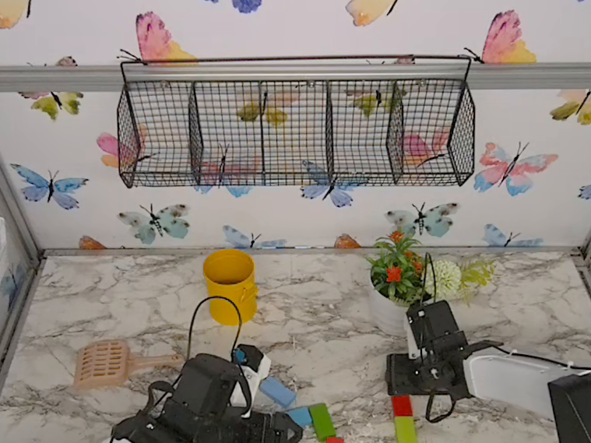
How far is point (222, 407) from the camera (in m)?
0.683
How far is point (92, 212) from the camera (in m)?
1.203
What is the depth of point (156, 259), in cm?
122.8
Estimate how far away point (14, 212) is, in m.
1.161
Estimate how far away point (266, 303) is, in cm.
115.2
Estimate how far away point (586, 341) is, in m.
1.091
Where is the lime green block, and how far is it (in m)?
(406, 425), 0.976 m
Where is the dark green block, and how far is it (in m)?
(323, 428), 0.976 m
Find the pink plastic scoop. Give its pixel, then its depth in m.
(100, 363), 1.037 m
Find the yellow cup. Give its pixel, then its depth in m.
(232, 280), 1.040 m
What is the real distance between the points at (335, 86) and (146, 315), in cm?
54.7
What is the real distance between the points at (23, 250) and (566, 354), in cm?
109.2
